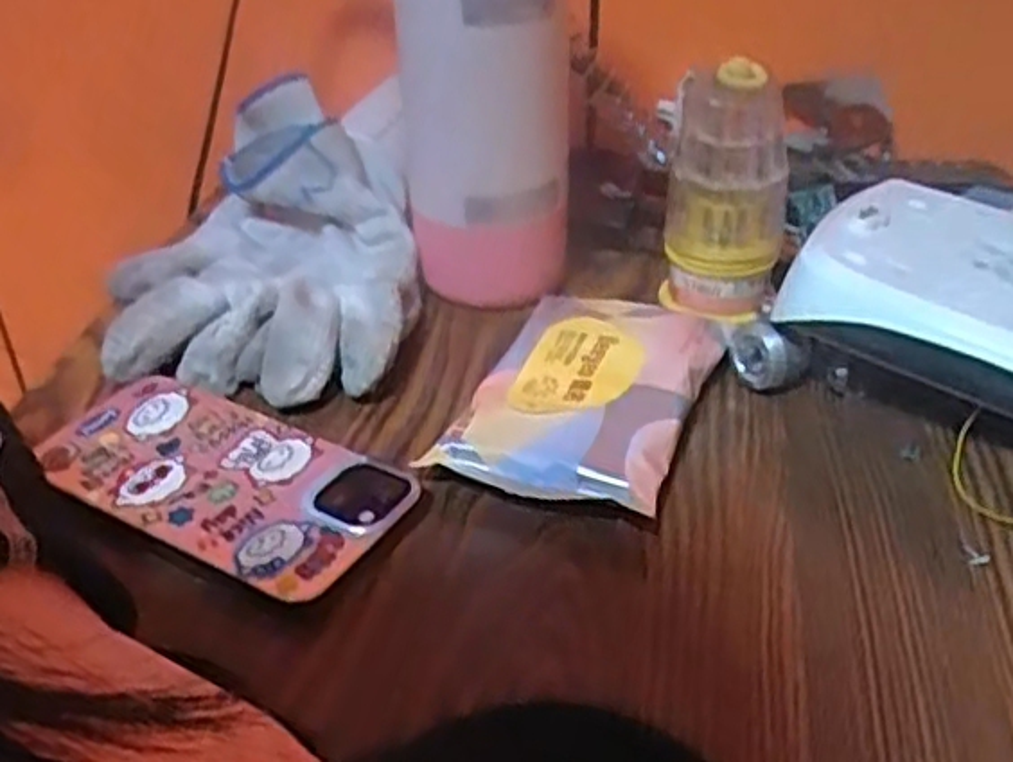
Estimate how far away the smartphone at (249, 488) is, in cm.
39.7
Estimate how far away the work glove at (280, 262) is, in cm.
50.2
